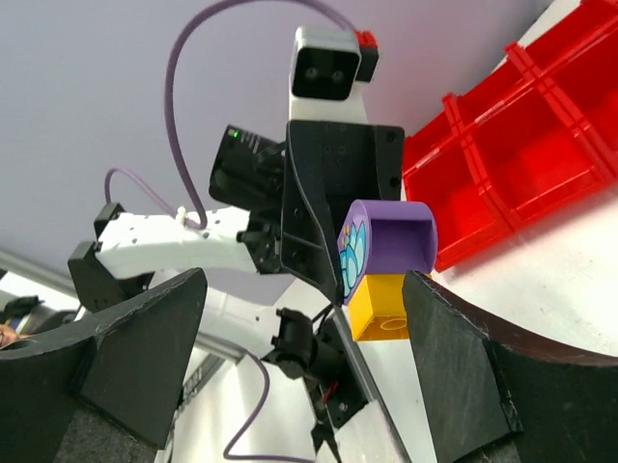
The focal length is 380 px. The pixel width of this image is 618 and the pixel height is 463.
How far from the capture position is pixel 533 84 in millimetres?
516

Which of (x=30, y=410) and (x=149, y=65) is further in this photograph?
(x=149, y=65)

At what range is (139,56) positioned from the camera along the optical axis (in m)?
0.64

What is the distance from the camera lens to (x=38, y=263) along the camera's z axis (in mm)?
752

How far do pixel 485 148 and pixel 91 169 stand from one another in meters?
0.69

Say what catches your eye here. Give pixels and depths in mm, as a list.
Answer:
- tray [521,164]: 563 mm

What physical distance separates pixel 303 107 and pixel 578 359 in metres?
0.23

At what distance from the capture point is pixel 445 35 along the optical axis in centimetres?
74.1

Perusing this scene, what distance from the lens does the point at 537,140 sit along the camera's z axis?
0.56m

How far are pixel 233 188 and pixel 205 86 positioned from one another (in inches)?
17.20

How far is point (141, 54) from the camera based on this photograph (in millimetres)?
644

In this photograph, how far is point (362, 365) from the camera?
604mm

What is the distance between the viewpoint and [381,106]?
77.4 centimetres

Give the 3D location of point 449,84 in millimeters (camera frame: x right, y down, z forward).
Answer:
(277, -303, 785)

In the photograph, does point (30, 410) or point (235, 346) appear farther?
point (235, 346)

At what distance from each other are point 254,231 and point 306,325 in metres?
0.26

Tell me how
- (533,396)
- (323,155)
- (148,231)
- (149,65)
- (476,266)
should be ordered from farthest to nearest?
(149,65) > (476,266) > (148,231) > (323,155) > (533,396)

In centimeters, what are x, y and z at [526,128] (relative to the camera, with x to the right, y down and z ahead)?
(31.2, -15.0, 55.7)
